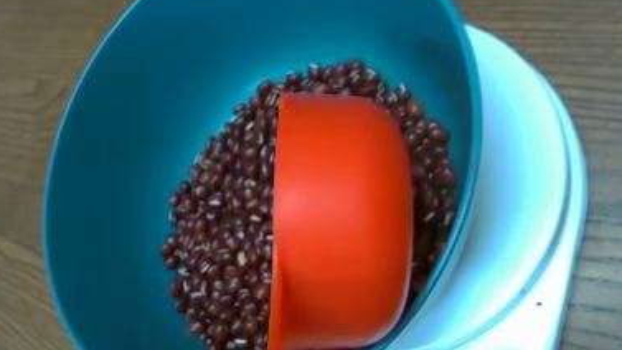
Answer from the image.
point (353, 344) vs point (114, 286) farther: point (114, 286)
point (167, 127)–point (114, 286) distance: 7.4 cm
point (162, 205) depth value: 24.0 cm
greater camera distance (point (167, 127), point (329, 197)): point (167, 127)
